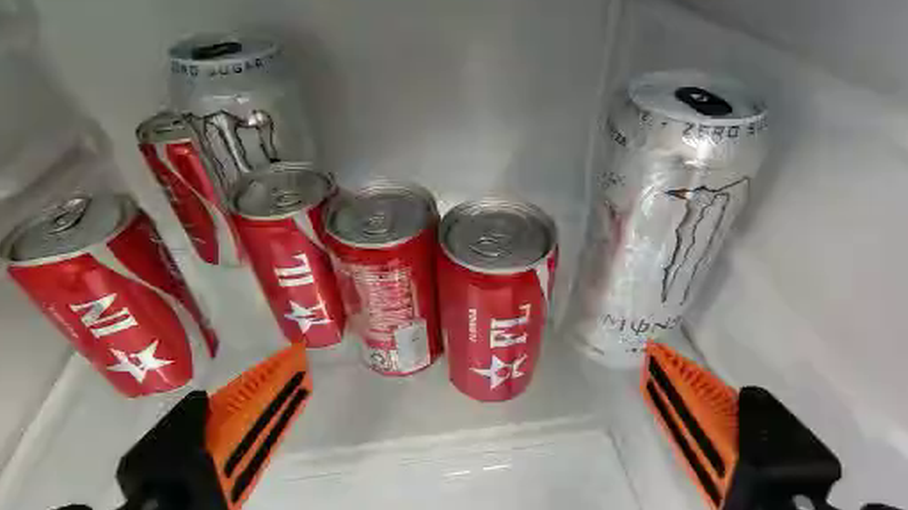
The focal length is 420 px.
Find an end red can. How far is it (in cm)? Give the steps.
Position in the image: (496, 308)
Opposite edges: (439, 300), (549, 300)
Size in pixels = 549 - 439 = 110 px
Physical size ~ 5.3 cm
Depth = focal length * physical size / size in pixels = 420 * 5.3 / 110 = 20.2 cm
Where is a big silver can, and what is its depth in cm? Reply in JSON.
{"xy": [669, 217], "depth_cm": 18.2}
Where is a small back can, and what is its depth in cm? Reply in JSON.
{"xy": [191, 185], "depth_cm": 27.6}
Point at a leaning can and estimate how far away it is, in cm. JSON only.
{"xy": [107, 294], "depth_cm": 19.5}
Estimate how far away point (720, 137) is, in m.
0.16
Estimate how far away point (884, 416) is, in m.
0.15
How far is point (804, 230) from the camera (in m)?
0.18
